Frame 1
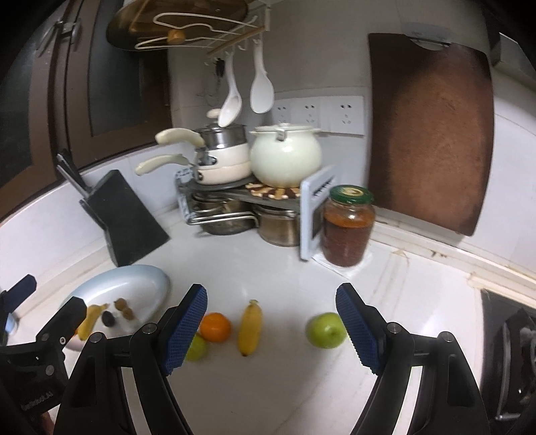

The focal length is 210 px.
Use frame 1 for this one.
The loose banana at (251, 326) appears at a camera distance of 265 millimeters.
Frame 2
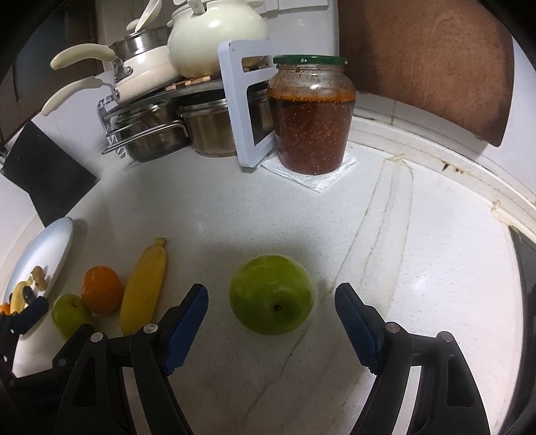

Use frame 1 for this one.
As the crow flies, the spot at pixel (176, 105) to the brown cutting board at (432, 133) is 677 millimeters.
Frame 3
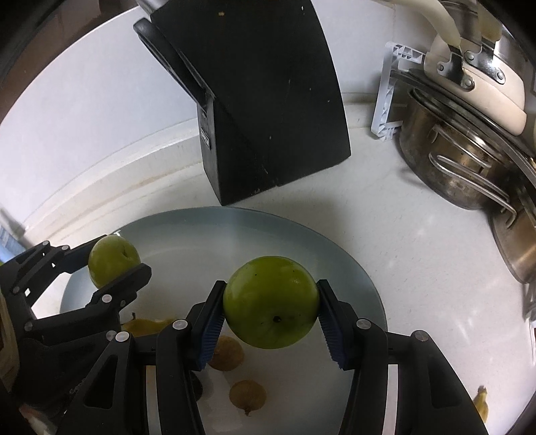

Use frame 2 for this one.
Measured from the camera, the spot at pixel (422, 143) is 237 millimeters away.
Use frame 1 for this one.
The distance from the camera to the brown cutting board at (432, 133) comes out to 263 millimeters.
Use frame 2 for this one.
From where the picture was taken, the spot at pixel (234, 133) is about 210 millimeters away.
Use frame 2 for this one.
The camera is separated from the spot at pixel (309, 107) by 176 millimeters.
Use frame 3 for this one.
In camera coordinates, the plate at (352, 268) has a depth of 138 millimeters.
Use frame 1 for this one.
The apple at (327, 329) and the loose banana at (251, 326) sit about 104 millimeters from each other.
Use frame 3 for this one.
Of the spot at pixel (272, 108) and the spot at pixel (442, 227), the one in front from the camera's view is the spot at pixel (272, 108).
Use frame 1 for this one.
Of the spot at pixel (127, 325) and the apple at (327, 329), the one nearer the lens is the apple at (327, 329).
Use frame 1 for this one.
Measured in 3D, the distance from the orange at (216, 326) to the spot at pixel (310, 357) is 136 millimeters.
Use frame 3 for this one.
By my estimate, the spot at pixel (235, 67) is 108 millimeters from the camera.
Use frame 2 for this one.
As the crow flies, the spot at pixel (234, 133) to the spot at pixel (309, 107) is 86 millimeters.
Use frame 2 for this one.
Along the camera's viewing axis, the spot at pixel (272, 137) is 270 millimeters out.
